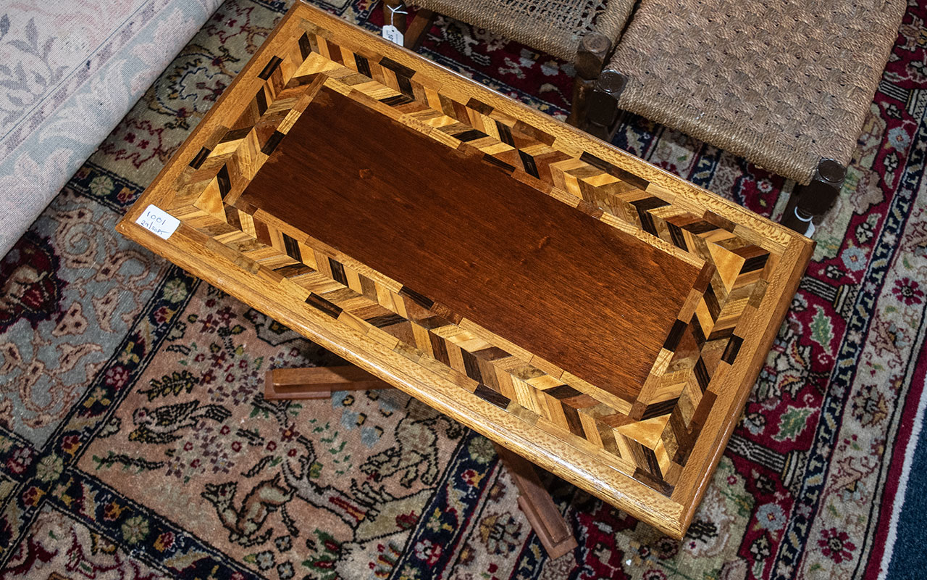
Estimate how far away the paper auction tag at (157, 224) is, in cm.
127.1
